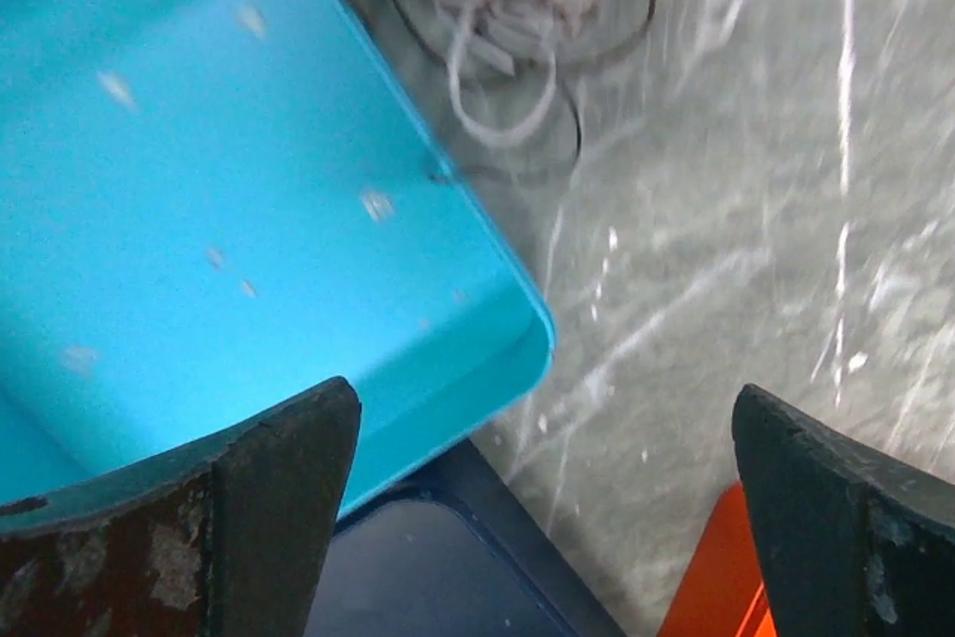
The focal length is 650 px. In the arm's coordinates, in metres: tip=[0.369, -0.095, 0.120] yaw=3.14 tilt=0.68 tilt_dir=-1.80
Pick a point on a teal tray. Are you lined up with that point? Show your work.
Teal tray: pixel (212, 248)
Going straight down, the gripper lands at: (505, 295)
Gap right in the image ≈ -0.106 m
Gap up in the image ≈ 0.020 m
Image right, in the arm's axes = (cos(yaw), sin(yaw)) = (cos(3.14), sin(3.14)) = (-1.000, 0.002)
Image up, in the arm's axes = (-sin(yaw), cos(yaw)) = (-0.002, -1.000)
Move = gap right × image right + gap up × image up = -0.106 × (-1.000, 0.002) + 0.020 × (-0.002, -1.000) = (0.106, -0.020) m
New position = tip + move = (0.369, -0.095) + (0.106, -0.020) = (0.475, -0.115) m
Distance to move = √(0.106² + (-0.020)²) = 0.108 m
Lined up (within 0.02 m)? 0.108 ≥ 0.02, so no
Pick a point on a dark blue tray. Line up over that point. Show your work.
Dark blue tray: pixel (453, 592)
Going straight down, the gripper lands at: (505, 295)
Gap right in the image ≈ -0.024 m
Gap up in the image ≈ -0.095 m
Image right, in the arm's axes = (cos(yaw), sin(yaw)) = (cos(3.14), sin(3.14)) = (-1.000, 0.002)
Image up, in the arm's axes = (-sin(yaw), cos(yaw)) = (-0.002, -1.000)
Move = gap right × image right + gap up × image up = -0.024 × (-1.000, 0.002) + (-0.095) × (-0.002, -1.000) = (0.024, 0.095) m
New position = tip + move = (0.369, -0.095) + (0.024, 0.095) = (0.393, 0.000) m
Distance to move = √(0.024² + 0.095²) = 0.098 m
Already lined up (within 0.02 m)? 0.098 ≥ 0.02, so no
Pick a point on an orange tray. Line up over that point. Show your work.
Orange tray: pixel (718, 634)
Going straight down, the gripper lands at: (505, 295)
Gap right in the image ≈ 0.084 m
Gap up in the image ≈ -0.141 m
Image right, in the arm's axes = (cos(yaw), sin(yaw)) = (cos(3.14), sin(3.14)) = (-1.000, 0.002)
Image up, in the arm's axes = (-sin(yaw), cos(yaw)) = (-0.002, -1.000)
Move = gap right × image right + gap up × image up = 0.084 × (-1.000, 0.002) + (-0.141) × (-0.002, -1.000) = (-0.084, 0.141) m
New position = tip + move = (0.369, -0.095) + (-0.084, 0.141) = (0.285, 0.046) m
Distance to move = √((-0.084)² + 0.141²) = 0.164 m
Already lined up (within 0.02 m)? 0.164 ≥ 0.02, so no
